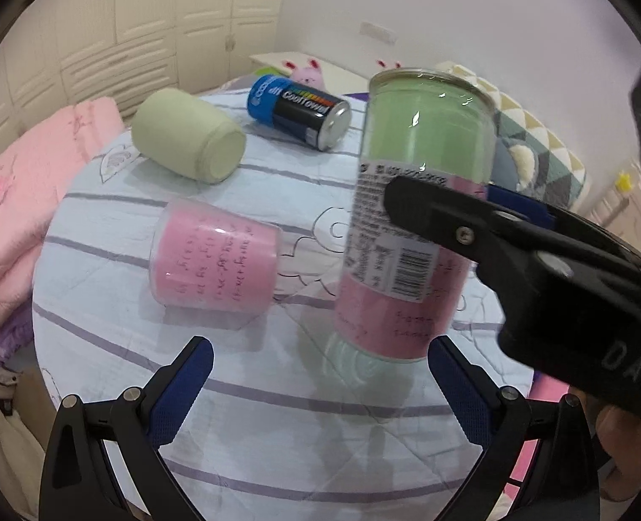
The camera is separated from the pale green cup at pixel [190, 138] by 6.8 inches.
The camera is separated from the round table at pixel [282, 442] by 4.7 inches.
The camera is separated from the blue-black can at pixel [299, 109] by 9.2 inches.
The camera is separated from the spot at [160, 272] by 4.5 inches.
